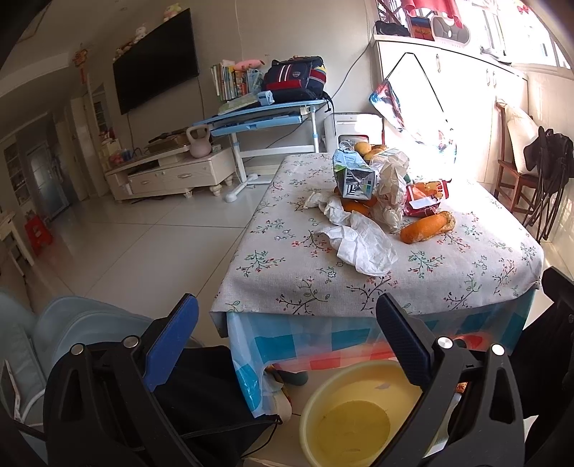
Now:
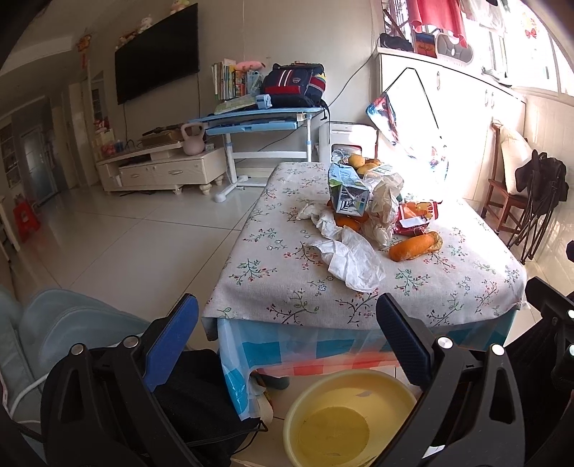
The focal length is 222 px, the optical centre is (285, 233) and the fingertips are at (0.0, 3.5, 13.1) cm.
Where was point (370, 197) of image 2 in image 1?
[377, 181]
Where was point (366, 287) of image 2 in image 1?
[378, 271]
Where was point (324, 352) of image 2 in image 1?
[340, 343]
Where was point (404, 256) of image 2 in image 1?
[416, 237]
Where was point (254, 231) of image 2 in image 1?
[261, 222]
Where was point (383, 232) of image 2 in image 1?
[393, 215]
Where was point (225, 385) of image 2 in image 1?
[237, 381]
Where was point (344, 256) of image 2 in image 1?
[353, 241]
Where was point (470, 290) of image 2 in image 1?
[487, 269]
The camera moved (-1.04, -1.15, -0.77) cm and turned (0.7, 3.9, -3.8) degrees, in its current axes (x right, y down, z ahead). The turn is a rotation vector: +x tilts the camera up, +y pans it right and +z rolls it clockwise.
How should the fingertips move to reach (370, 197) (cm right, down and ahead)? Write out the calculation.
Match in image 1: (377, 181)
Lens distortion: small
Without the rotation = (377, 181) rotated by (-0.7, -3.9, 3.8) degrees = (363, 191)
Shift in x = 363 − 370 = -7 px, too small to triangulate
Depth by eye ≈ 32.1 cm
Right of the camera ≈ 13.0 cm
Down from the camera ≈ -5.5 cm
From the fingertips = (right, down, depth) − fingertips = (13.0, -5.5, 32.1) − (0.0, 3.5, 13.1) = (13.0, -9.0, 19.0) cm
Between the fingers? no
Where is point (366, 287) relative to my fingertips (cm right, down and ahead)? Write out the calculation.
Match in image 1: (378, 271)
Lens distortion: small
Without the rotation = (378, 271) rotated by (-0.7, -3.9, 3.8) degrees = (358, 278)
Shift in y = 278 − 287 = -9 px, too small to triangulate
Depth by eye ≈ 22.7 cm
Right of the camera ≈ 8.9 cm
Down from the camera ≈ 5.9 cm
From the fingertips = (right, down, depth) − fingertips = (8.9, 5.9, 22.7) − (0.0, 3.5, 13.1) = (8.9, 2.4, 9.6) cm
Between the fingers? no
